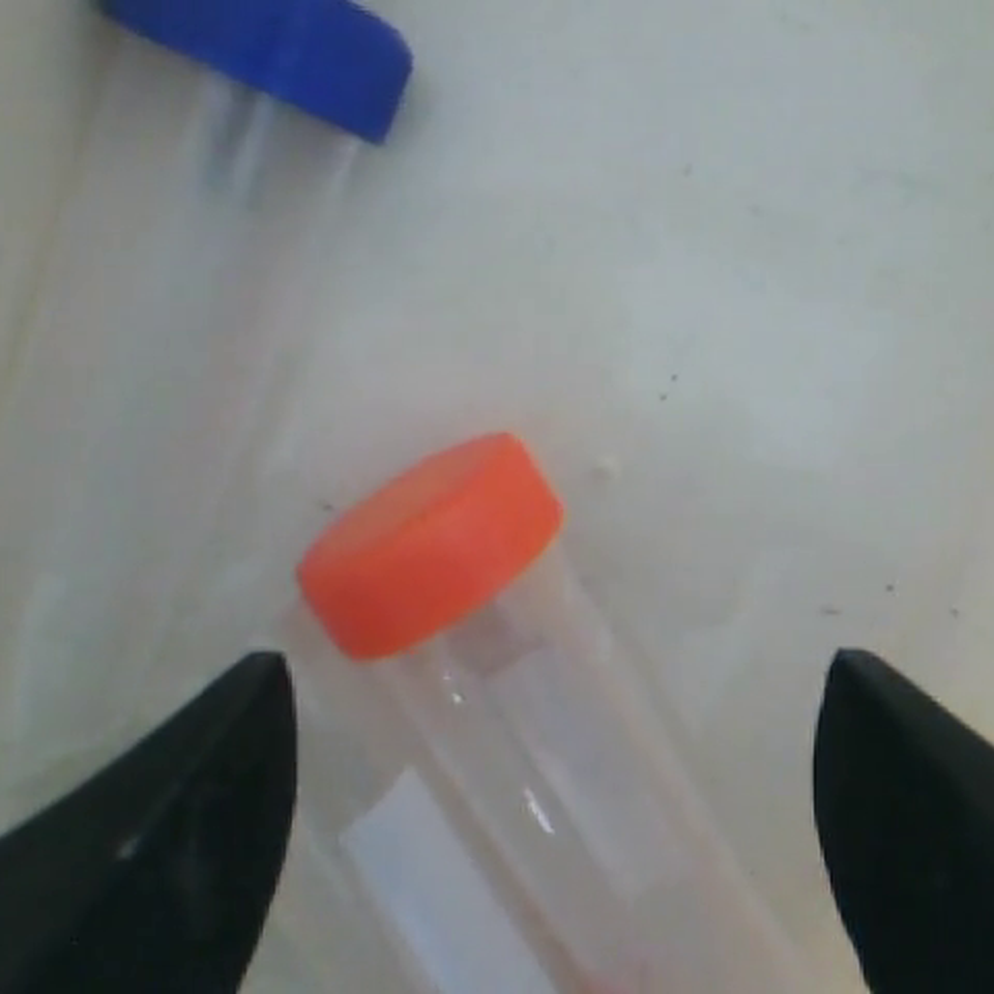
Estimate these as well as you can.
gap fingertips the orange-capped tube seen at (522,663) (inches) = 1
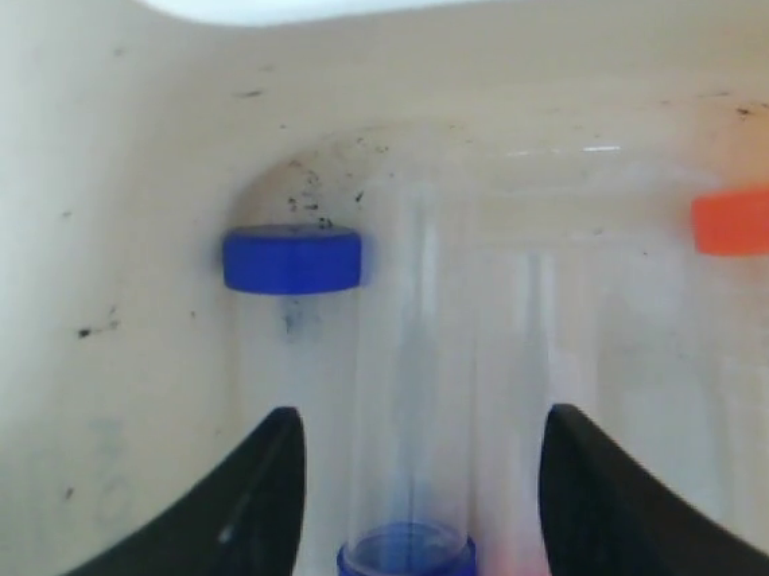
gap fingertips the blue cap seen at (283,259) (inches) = 2
